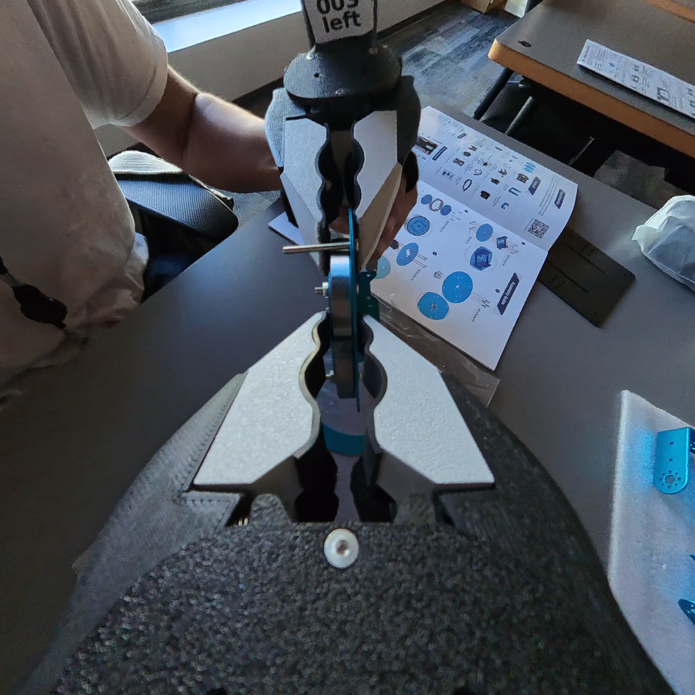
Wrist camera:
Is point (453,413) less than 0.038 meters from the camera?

nope

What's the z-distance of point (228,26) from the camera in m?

1.450 meters

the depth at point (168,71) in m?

0.314 meters

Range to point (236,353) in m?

0.254 meters

